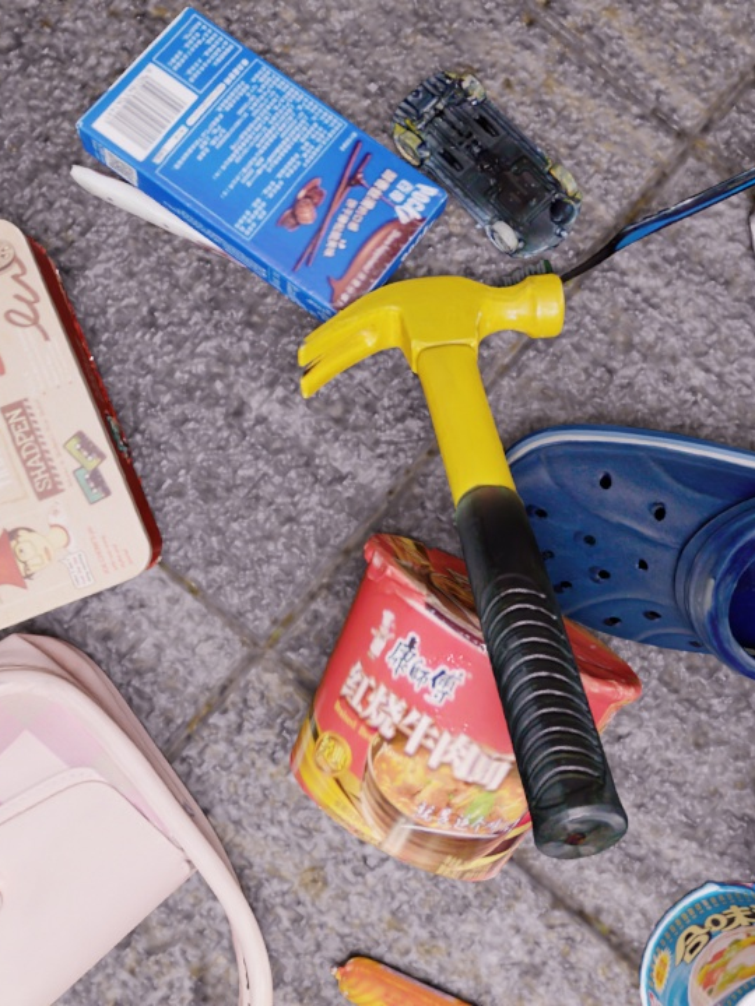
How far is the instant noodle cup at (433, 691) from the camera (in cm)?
57.3
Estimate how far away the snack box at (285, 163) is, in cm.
61.7
